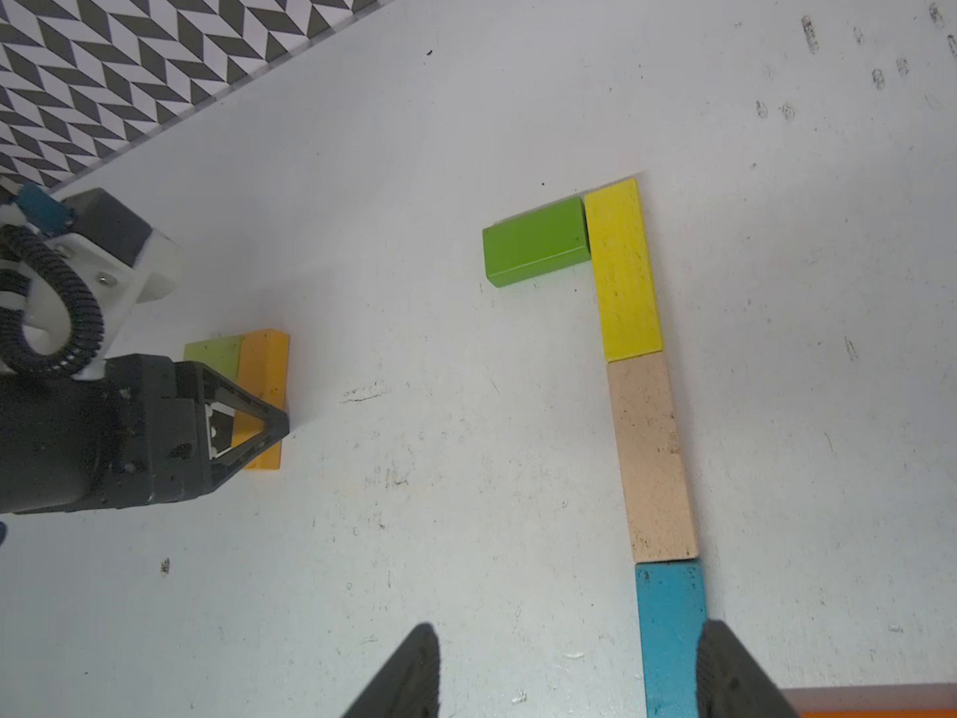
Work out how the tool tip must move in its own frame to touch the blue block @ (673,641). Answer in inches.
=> right: 2.0in; down: 3.2in; forward: 2.4in
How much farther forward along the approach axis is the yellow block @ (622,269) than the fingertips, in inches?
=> 6.5in
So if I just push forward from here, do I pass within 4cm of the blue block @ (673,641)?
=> nope
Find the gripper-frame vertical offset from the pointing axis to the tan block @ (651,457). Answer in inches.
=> down: 1.0in
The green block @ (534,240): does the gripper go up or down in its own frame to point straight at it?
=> up
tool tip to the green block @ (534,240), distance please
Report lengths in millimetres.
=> 195mm
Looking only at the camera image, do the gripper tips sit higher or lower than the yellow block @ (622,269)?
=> lower
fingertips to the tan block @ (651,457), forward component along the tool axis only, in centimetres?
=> 10.7cm
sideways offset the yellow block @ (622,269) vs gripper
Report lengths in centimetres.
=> right: 3.8cm
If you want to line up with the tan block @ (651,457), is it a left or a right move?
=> right
